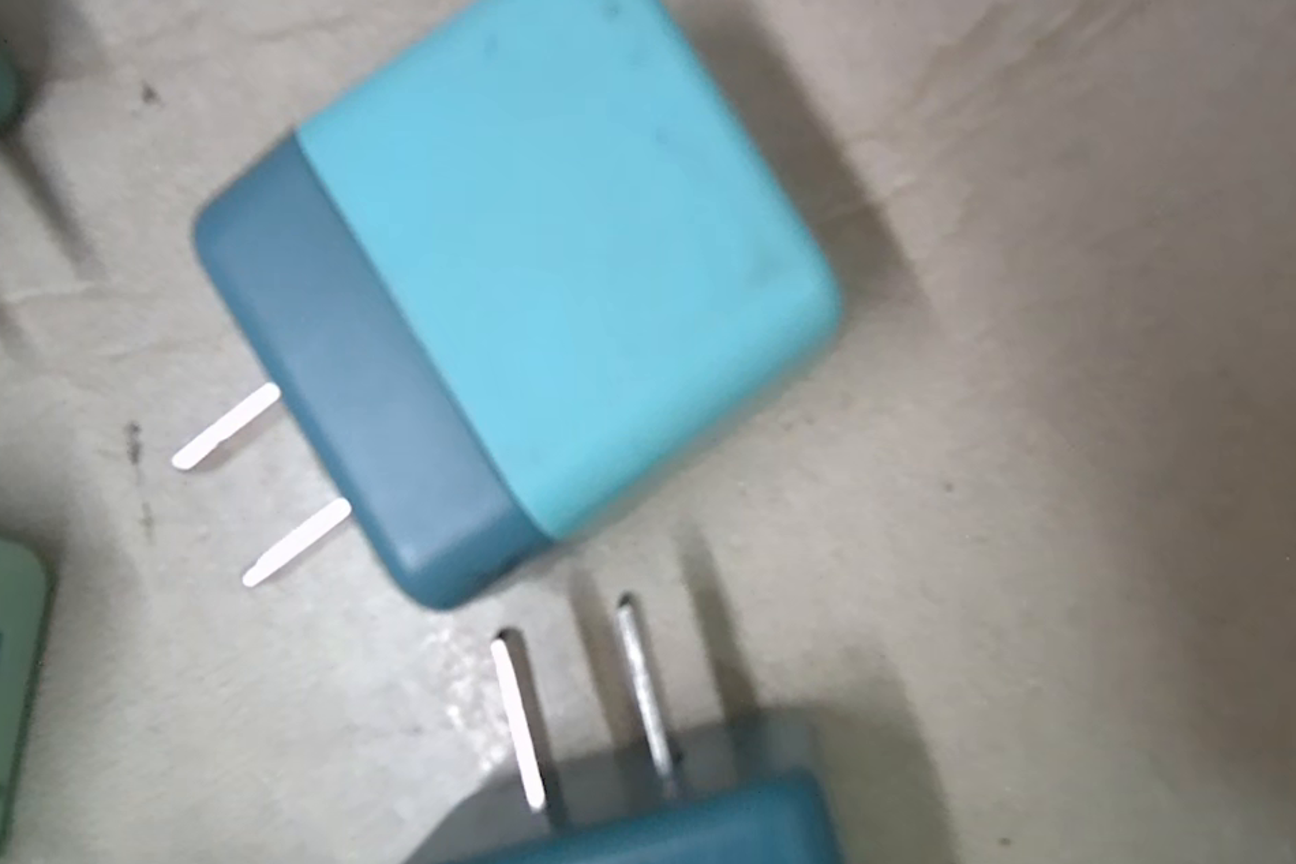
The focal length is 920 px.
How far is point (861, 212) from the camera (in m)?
0.10
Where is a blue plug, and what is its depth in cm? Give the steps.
Position in the image: (517, 265)
Endpoints: (327, 109), (607, 508)
Span in the image = sqrt((607 - 327)^2 + (508 - 109)^2) = 487 px
Actual span ≈ 4.0 cm
Depth = focal length * actual span / span in the image = 920 * 4.0 / 487 = 7.6 cm
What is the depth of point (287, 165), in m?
0.08
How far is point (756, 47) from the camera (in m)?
0.10
